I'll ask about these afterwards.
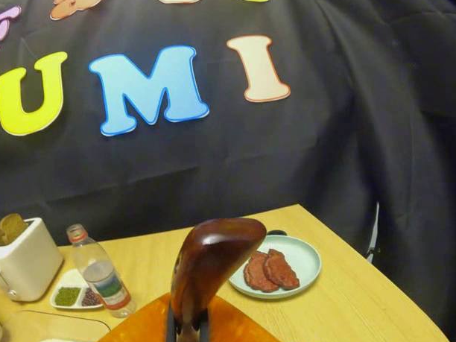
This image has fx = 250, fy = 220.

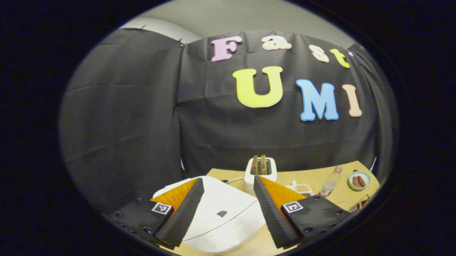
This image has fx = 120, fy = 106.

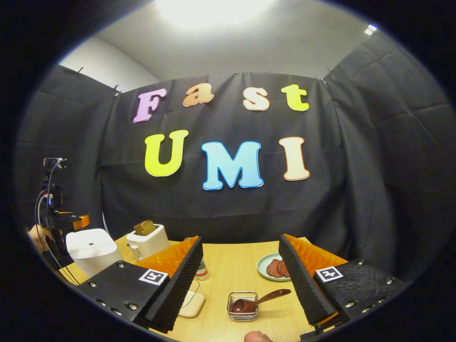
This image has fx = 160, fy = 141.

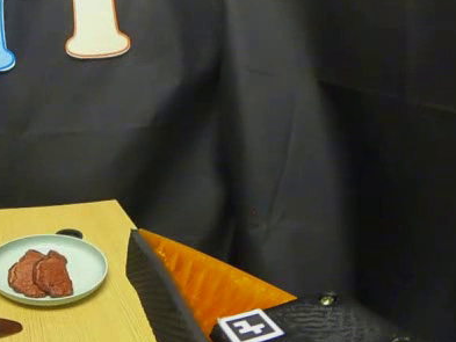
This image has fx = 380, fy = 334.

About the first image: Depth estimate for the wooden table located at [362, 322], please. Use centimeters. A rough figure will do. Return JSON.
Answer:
{"estimate_cm": 28}
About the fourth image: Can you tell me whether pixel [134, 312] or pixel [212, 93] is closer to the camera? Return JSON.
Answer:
{"estimate": "pixel [134, 312]"}
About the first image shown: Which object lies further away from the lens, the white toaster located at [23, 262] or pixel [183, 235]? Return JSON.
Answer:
{"estimate": "pixel [183, 235]"}
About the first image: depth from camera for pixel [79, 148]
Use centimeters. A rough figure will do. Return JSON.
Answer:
{"estimate_cm": 69}
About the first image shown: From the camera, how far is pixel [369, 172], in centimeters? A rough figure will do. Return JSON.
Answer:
{"estimate_cm": 73}
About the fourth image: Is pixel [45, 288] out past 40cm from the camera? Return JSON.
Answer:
{"estimate": true}
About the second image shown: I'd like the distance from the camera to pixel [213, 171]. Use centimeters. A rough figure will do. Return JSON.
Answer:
{"estimate_cm": 84}
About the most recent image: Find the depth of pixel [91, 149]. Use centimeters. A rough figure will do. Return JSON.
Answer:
{"estimate_cm": 87}
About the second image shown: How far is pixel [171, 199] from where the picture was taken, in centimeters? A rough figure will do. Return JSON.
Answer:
{"estimate_cm": 8}
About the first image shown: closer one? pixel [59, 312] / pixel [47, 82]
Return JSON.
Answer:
{"estimate": "pixel [59, 312]"}
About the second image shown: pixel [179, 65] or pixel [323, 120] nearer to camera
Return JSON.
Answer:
{"estimate": "pixel [323, 120]"}
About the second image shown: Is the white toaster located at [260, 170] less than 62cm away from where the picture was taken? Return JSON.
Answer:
{"estimate": true}
